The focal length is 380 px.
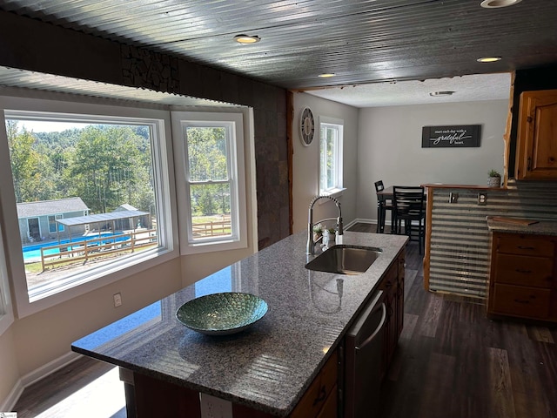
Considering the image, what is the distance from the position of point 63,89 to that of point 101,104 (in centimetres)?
45

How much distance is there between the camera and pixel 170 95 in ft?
9.96

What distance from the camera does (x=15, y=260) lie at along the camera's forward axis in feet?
8.39

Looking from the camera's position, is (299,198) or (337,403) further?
(299,198)

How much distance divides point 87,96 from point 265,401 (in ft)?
9.14

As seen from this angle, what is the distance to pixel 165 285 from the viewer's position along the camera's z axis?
3.86 metres

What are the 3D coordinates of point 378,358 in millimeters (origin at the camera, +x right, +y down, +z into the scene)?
(523, 783, 1985)

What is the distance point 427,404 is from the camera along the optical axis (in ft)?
7.61

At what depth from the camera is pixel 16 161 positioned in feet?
8.62

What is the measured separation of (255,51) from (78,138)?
5.29 feet

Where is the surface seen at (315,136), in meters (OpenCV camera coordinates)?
(0.53, -1.04, 5.44)

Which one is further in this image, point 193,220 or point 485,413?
point 193,220

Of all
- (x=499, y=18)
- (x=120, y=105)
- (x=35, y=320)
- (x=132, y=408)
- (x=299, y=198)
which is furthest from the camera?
(x=299, y=198)

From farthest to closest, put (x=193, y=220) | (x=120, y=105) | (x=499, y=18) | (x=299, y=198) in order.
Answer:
(x=299, y=198)
(x=193, y=220)
(x=120, y=105)
(x=499, y=18)

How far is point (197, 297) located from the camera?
73.6 inches

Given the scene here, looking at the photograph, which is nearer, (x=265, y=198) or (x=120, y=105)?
(x=120, y=105)

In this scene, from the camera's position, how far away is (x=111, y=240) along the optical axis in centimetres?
339

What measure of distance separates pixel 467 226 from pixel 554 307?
3.32 ft

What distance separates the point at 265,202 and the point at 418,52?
213 cm

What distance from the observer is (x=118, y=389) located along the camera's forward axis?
254 centimetres

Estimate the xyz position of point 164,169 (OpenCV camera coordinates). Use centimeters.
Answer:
(-113, -39, 375)

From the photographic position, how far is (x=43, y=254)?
2863 mm

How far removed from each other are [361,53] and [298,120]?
217cm
